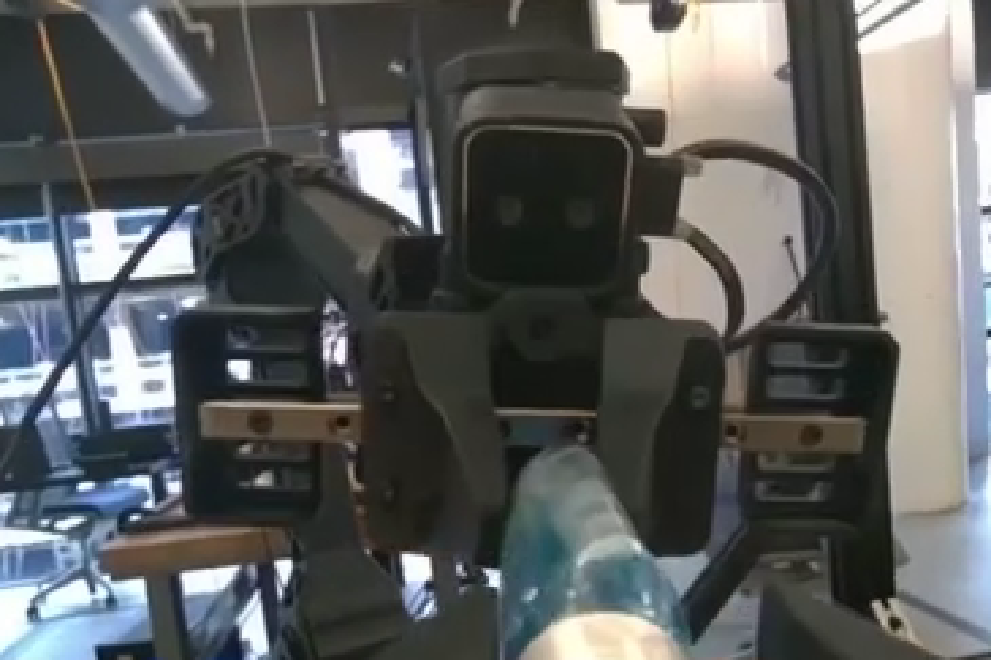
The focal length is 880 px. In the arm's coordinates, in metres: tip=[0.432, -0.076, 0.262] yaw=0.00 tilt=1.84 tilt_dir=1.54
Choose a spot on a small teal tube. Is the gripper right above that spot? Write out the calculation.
Small teal tube: at (582, 569)
Where the gripper would land: (641, 617)
Offset right in the picture ~ -0.006 m
Offset up in the picture ~ 0.002 m
Picture right, in the arm's axes = (cos(yaw), sin(yaw)) = (cos(0.00), sin(0.00)) = (1.000, 0.000)
Picture up, in the arm's axes = (-sin(yaw), cos(yaw)) = (0.000, 1.000)
Move = offset right * picture right + offset up * picture up = -0.006 * (1.000, 0.000) + 0.002 * (0.000, 1.000) = (-0.006, 0.002) m
New position = tip + move = (0.432, -0.076) + (-0.006, 0.002) = (0.426, -0.074) m
Distance to move = sqrt((-0.006)**2 + 0.002**2) = 0.006 m
Lined up (within 0.02 m)? 0.006 < 0.02, so yes
